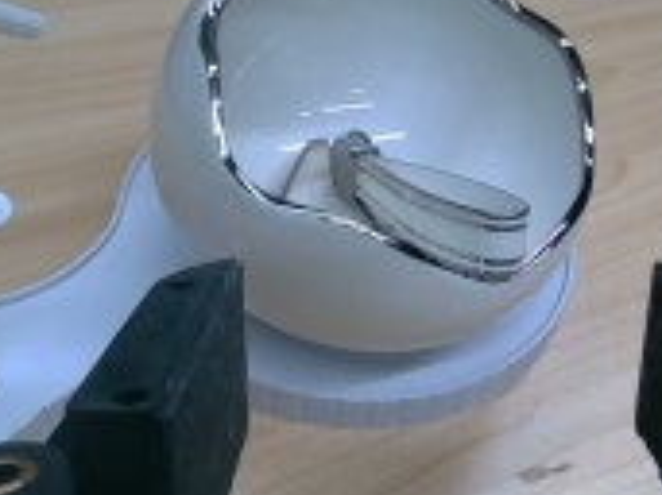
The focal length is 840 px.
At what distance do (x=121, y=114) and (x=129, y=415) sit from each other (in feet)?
1.027

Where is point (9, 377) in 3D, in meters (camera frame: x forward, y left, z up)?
(0.251, 0.095, -0.039)

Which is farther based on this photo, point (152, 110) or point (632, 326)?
point (632, 326)

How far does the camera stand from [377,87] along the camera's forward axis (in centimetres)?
30.1

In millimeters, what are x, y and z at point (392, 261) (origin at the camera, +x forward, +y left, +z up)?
(204, -15, -3)

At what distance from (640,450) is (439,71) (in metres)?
0.147

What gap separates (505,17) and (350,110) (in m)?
0.062

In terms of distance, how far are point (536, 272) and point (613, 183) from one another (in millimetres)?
152

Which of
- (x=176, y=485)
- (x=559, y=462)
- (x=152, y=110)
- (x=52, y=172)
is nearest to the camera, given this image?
(x=176, y=485)

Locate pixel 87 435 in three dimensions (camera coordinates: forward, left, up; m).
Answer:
(0.070, 0.020, -0.016)

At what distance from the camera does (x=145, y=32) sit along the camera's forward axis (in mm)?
409

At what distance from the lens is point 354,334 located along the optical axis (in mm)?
229

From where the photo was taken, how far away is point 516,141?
292 mm

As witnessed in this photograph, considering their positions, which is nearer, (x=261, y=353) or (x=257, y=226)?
(x=257, y=226)

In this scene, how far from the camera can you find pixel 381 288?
0.693 ft

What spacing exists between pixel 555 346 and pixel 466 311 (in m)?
0.087

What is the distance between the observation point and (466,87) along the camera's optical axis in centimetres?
30.0

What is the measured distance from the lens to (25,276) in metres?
0.296

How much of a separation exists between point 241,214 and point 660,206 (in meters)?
0.218

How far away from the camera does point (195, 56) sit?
0.216m

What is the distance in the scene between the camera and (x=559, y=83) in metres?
0.269

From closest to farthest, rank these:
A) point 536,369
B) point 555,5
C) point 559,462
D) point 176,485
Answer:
point 176,485
point 559,462
point 536,369
point 555,5

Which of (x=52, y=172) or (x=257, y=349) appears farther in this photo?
(x=52, y=172)
